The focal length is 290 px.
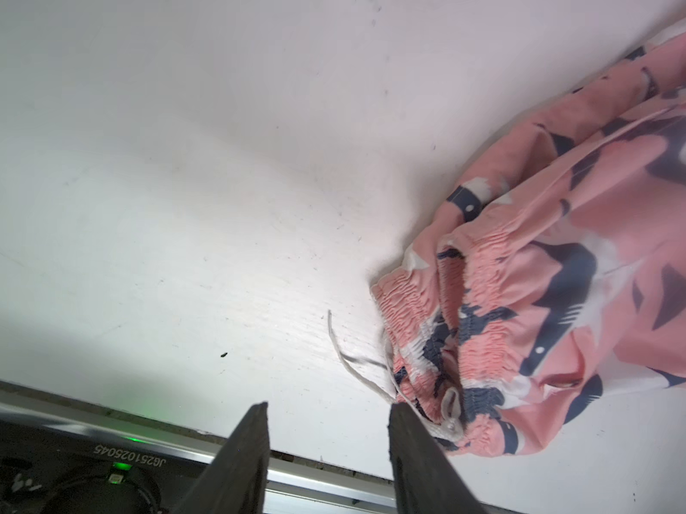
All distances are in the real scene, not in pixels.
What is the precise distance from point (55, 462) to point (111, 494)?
0.040 m

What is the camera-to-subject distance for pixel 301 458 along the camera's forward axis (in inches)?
9.21

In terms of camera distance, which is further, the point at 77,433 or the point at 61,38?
the point at 77,433

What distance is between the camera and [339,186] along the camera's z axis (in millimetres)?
188

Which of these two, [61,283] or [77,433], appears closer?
[61,283]

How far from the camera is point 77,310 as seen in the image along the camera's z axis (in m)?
0.168

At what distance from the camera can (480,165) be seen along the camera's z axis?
0.657ft

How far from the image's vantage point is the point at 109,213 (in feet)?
0.522

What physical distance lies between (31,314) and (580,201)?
1.076ft

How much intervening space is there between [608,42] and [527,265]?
0.174 meters

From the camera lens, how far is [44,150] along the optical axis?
146 mm

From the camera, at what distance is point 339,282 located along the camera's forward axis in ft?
0.669

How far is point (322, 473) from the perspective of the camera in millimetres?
244

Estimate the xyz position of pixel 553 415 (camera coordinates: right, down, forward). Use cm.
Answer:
(14.9, 10.5, 21.1)

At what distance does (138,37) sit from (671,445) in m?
0.628

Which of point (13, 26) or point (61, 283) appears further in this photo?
point (61, 283)

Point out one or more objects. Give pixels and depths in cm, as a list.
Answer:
- drawstring [368, 383]: 23.1 cm

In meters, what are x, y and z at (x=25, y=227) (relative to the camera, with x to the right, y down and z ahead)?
(-0.174, -0.015, 0.152)
